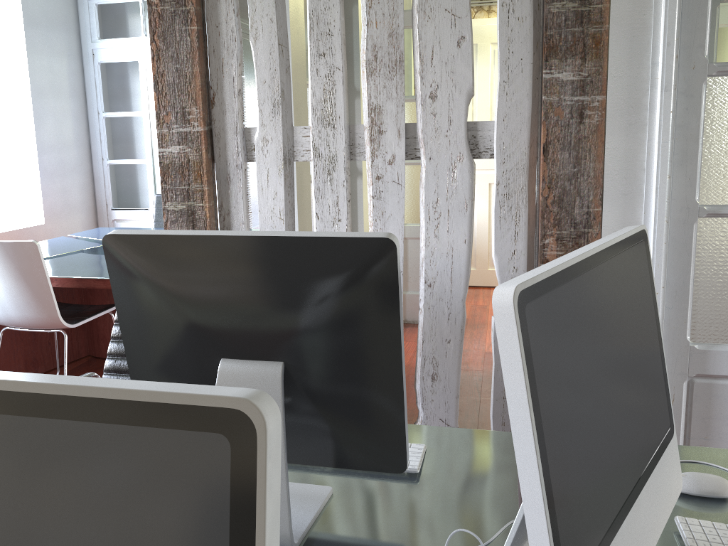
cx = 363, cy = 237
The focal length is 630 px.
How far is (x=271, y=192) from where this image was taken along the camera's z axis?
2.16m

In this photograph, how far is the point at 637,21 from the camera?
179cm

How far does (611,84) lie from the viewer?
1.83 metres

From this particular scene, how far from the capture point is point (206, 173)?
7.07ft

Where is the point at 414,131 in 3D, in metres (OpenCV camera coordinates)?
(0.16, -0.35, 2.04)

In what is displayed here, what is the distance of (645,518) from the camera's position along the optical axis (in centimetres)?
82

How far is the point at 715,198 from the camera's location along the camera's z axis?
1.88 metres

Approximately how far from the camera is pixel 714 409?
6.47 feet

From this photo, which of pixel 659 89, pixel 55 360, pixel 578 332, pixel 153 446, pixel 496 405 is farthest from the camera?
pixel 55 360

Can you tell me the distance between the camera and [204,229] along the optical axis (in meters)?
2.19

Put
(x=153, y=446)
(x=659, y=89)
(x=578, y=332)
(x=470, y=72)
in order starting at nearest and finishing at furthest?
(x=153, y=446), (x=578, y=332), (x=659, y=89), (x=470, y=72)

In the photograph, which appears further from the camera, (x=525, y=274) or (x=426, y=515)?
(x=426, y=515)

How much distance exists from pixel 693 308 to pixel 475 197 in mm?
3567

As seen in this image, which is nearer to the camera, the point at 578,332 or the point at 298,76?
the point at 578,332

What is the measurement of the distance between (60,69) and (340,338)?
5441mm

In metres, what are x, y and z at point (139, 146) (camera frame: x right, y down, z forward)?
(-2.18, -0.89, 6.13)

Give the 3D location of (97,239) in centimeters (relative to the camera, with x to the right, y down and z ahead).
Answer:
(-194, 2, 457)

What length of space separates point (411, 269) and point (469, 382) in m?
1.21

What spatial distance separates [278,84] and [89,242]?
2916 mm

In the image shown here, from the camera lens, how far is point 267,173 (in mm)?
2152

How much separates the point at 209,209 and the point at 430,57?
35.5 inches

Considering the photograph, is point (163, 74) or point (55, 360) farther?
point (55, 360)

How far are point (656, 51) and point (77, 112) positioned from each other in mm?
5214
